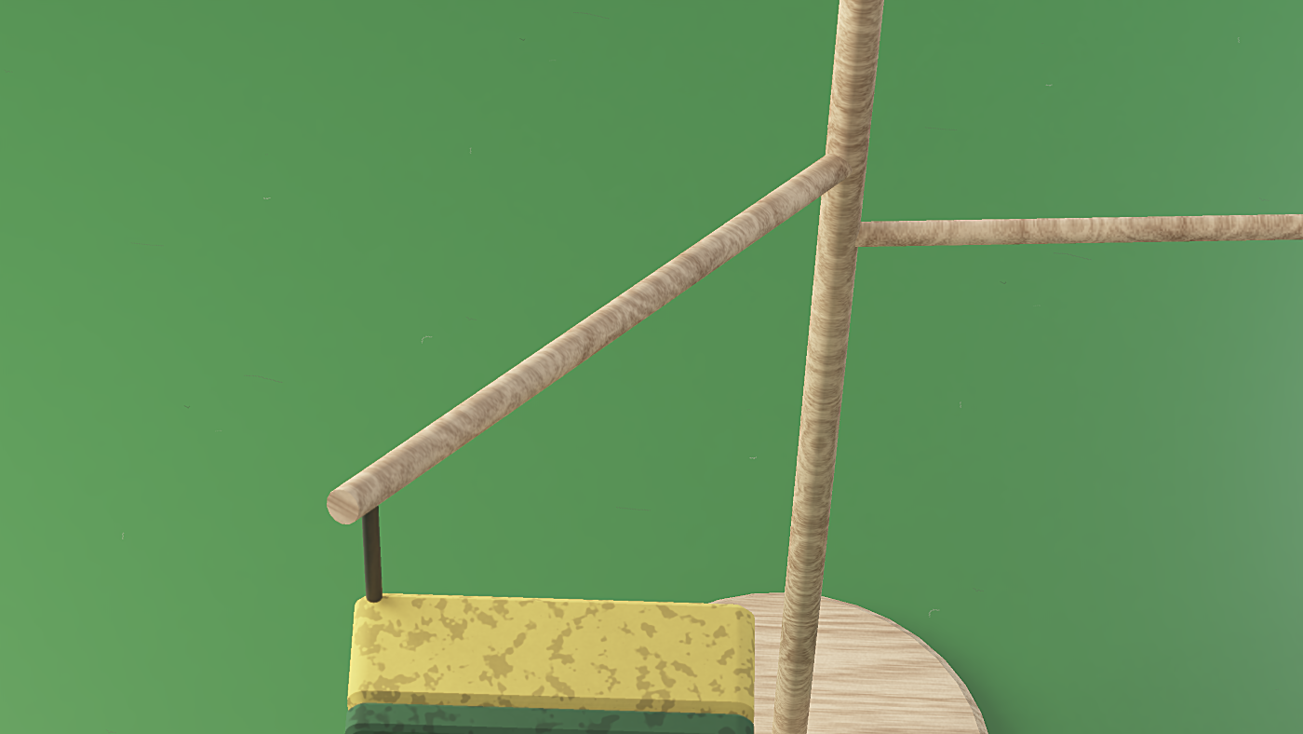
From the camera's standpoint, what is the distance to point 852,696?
109.4 centimetres

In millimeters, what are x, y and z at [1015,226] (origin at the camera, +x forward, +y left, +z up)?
(901, -81, 31)

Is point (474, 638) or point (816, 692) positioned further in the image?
point (816, 692)

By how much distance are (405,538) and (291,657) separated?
5.0 centimetres

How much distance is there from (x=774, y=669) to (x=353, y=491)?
399 millimetres

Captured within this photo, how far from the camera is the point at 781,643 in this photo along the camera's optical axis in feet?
3.39

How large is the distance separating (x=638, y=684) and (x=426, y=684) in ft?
0.13

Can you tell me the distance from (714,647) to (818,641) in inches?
14.31

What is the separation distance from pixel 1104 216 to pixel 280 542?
0.27 metres

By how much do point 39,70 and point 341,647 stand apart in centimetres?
23.4

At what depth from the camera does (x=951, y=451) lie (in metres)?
1.16

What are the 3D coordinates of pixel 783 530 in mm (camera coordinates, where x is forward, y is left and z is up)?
(1144, -37, -46)

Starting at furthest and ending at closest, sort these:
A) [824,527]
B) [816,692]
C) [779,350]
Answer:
[779,350] > [816,692] > [824,527]

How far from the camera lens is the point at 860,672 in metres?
1.10

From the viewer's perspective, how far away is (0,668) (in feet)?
3.64

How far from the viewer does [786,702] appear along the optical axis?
105.1cm

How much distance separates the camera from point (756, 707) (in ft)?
3.58

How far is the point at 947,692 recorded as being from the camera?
3.593 feet

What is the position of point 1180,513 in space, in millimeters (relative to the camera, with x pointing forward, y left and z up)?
(1151, -150, -42)

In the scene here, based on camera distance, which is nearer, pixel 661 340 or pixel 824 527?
pixel 824 527

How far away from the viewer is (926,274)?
47.32 inches

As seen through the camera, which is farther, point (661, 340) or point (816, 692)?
point (661, 340)

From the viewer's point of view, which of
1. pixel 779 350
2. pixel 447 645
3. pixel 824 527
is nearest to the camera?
pixel 447 645
